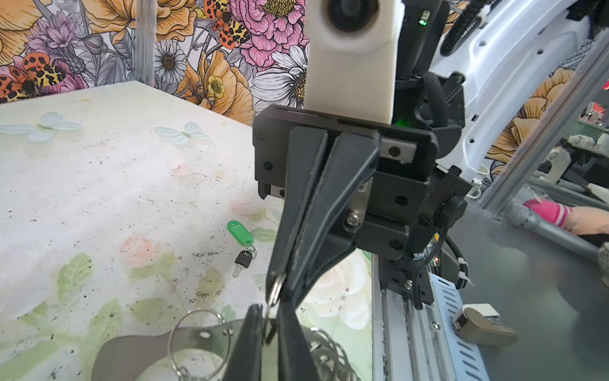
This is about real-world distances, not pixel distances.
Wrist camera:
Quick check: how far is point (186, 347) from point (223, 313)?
0.046 m
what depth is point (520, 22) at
0.275 m
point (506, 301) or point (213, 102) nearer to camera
point (506, 301)
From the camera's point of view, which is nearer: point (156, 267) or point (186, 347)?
point (186, 347)
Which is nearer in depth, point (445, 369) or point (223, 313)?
point (223, 313)
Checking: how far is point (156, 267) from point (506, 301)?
0.504 m
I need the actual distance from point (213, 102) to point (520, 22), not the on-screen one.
0.718 m
